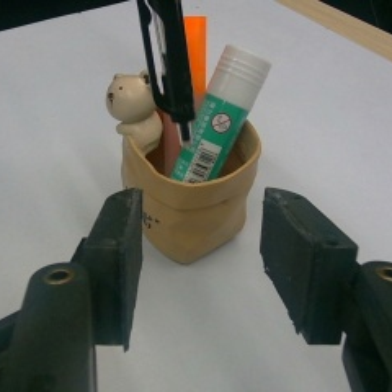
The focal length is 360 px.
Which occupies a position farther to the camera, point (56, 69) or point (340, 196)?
point (56, 69)

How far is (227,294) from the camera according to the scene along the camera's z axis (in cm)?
21.2

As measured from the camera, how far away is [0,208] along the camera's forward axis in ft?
0.802

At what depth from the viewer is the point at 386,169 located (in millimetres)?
287

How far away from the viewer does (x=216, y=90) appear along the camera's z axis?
0.175 m

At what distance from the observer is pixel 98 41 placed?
0.404 metres

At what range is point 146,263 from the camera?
222 mm

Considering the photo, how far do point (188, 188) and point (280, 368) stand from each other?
0.350 ft

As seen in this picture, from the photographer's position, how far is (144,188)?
7.22 inches

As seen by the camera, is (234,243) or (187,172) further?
(234,243)

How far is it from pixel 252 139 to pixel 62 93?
0.226 metres

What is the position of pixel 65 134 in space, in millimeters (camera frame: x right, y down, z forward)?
(-112, -53, 297)

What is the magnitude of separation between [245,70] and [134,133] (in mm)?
62

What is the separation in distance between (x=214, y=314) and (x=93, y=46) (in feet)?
1.087

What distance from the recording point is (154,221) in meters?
0.198

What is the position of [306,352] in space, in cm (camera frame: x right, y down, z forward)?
(5.9, 8.4, 19.4)

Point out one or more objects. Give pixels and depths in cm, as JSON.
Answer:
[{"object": "orange marker", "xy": [196, 49], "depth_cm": 18.6}, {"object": "green-and-white glue stick", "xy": [217, 115], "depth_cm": 17.6}]

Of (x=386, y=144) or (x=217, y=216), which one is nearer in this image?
(x=217, y=216)
